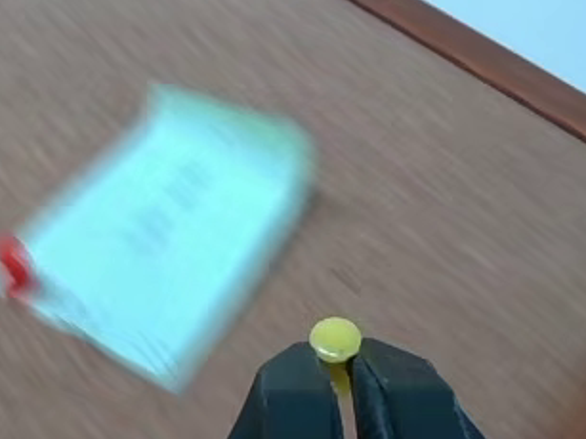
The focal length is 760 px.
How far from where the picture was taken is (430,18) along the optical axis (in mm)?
262

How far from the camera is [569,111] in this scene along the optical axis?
238 mm

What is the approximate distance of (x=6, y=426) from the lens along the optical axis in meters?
0.145

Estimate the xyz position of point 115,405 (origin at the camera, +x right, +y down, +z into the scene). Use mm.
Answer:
(-37, 39, 152)

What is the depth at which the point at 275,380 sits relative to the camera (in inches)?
3.25

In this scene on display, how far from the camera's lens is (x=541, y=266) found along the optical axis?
0.633 ft

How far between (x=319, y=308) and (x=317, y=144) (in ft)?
0.185

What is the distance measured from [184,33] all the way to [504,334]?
13.5cm

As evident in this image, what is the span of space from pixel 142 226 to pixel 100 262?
0.59 inches

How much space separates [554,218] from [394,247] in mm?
48

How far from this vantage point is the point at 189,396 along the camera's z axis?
0.155m

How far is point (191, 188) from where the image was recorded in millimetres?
195

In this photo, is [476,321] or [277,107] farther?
[277,107]

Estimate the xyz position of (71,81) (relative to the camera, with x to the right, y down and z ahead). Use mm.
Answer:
(-64, -39, 219)

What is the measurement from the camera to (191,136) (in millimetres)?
208

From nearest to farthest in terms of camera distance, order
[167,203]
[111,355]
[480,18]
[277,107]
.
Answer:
[111,355]
[167,203]
[277,107]
[480,18]

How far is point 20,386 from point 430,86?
0.499 feet

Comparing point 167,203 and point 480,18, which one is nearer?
point 167,203

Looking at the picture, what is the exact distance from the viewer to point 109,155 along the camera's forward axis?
0.200m

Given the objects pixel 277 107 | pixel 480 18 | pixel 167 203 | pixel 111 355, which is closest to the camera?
pixel 111 355

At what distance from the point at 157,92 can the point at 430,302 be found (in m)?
0.099

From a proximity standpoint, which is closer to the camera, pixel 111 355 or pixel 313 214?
pixel 111 355

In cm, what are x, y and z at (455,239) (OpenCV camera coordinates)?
(4.2, 0.6, 19.6)
